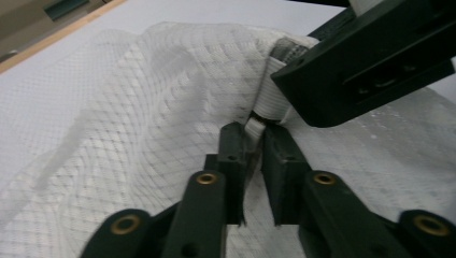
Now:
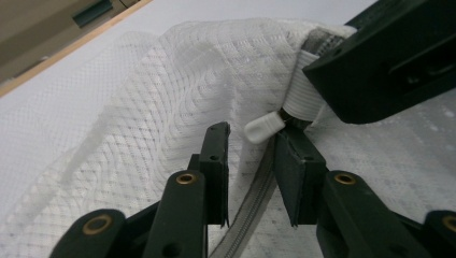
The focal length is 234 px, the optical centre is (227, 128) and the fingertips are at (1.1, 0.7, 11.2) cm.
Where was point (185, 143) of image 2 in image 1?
[163, 146]
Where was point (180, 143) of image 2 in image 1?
[158, 144]
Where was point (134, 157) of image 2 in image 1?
[112, 161]
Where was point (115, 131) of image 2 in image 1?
[93, 135]
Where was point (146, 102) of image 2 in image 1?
[124, 105]
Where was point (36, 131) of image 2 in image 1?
[4, 132]
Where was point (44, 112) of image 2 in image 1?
[14, 111]
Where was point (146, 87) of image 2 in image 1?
[124, 90]
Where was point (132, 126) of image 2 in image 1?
[110, 129]
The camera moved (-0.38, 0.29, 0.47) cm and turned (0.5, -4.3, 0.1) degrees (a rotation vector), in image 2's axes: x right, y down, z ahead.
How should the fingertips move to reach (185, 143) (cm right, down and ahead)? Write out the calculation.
Same point in image 1: (163, 146)
Lens distortion: small
Corrected for the turn = (163, 146) rotated by (-0.5, 4.3, -0.1) degrees = (182, 148)
Disparity in y = 148 - 143 = 5 px, too small to triangulate
Estimated depth ~ 12.6 cm
Right of the camera = (x - centre x) * depth / focal length = (185 - 227) * 12.6 / 234 = -2.3 cm
Down from the camera = (y - centre y) * depth / focal length = (143 - 128) * 12.6 / 234 = 0.8 cm
Offset = (right, down, depth) - fingertips = (-2.3, 0.8, 12.6) - (1.1, 0.7, 11.2) = (-3.4, 0.1, 1.4) cm
Between the fingers? maybe
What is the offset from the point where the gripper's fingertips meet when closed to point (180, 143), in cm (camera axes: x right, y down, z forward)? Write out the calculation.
Same point in image 1: (158, 144)
Lens distortion: small
Corrected for the turn = (158, 144) rotated by (-0.5, 4.3, -0.1) degrees = (177, 146)
Disparity in x = 177 - 180 = -3 px, too small to triangulate
Estimated depth ~ 12.7 cm
Right of the camera = (x - centre x) * depth / focal length = (180 - 227) * 12.7 / 234 = -2.6 cm
Down from the camera = (y - centre y) * depth / focal length = (143 - 128) * 12.7 / 234 = 0.8 cm
Offset = (right, down, depth) - fingertips = (-2.6, 0.8, 12.7) - (1.1, 0.7, 11.2) = (-3.7, 0.1, 1.5) cm
Between the fingers? maybe
